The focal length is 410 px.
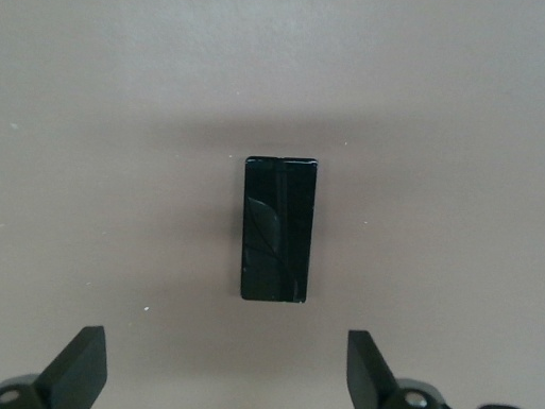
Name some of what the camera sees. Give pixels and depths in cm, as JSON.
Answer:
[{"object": "phone", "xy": [278, 232], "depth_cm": 42.9}]

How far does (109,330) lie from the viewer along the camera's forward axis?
466 millimetres

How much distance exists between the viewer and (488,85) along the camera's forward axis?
0.397 m

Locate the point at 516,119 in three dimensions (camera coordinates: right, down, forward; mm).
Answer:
(241, -84, 409)

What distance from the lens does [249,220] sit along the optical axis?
424 mm

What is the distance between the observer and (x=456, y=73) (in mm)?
393

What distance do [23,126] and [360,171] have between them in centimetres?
33.7

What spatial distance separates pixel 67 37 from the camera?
0.366 meters

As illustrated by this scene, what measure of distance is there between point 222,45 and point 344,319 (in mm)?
322

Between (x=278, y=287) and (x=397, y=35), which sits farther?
(x=278, y=287)

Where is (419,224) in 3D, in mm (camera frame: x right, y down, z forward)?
(155, 21, 441)

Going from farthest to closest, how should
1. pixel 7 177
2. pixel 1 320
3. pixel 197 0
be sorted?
pixel 1 320 → pixel 7 177 → pixel 197 0

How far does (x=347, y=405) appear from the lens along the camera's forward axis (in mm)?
511

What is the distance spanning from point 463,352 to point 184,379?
331 millimetres

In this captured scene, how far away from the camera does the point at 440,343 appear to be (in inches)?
19.22

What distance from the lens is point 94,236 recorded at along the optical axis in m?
0.429

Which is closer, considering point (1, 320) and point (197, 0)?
point (197, 0)

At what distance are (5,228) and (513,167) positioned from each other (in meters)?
0.531
